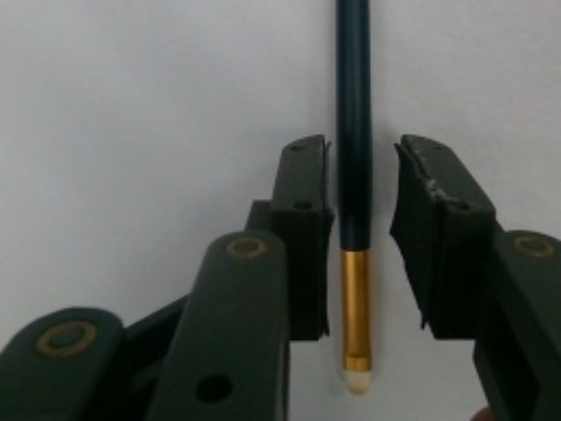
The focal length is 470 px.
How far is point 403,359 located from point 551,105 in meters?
0.08

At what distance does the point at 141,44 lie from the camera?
10.9 cm

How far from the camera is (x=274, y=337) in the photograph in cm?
5.6

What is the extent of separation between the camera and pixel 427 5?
0.10 m

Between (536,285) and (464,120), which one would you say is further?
(464,120)

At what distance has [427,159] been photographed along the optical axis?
8.7cm

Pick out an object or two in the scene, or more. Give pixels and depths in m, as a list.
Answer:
- dark-handled brush (351, 96): 0.103 m

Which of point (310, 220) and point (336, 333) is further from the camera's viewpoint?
point (336, 333)

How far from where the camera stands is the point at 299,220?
0.243ft

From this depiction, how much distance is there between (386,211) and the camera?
0.369 feet

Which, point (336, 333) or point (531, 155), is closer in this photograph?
point (531, 155)

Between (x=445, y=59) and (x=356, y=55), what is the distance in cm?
2.1

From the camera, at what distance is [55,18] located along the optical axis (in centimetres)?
10.9

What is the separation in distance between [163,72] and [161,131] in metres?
0.01

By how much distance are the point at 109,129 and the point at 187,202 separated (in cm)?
2.5

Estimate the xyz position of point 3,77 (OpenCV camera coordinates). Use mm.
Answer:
(-63, -31, 115)

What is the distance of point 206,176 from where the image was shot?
11.7 centimetres

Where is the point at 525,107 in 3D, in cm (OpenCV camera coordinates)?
(5.7, -2.4, 10.3)
